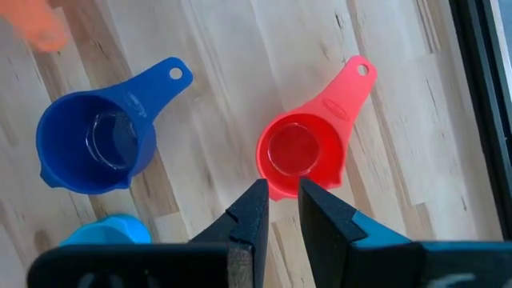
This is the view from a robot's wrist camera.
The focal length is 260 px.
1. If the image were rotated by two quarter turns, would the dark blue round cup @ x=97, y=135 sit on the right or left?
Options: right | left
right
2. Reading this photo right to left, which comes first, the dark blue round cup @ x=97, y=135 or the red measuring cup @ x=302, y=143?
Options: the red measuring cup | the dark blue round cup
the red measuring cup
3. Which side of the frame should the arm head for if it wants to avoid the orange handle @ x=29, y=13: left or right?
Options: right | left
right
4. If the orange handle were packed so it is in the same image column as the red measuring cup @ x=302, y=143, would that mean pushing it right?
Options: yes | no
yes
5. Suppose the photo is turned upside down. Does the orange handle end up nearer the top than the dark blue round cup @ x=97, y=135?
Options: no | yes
no
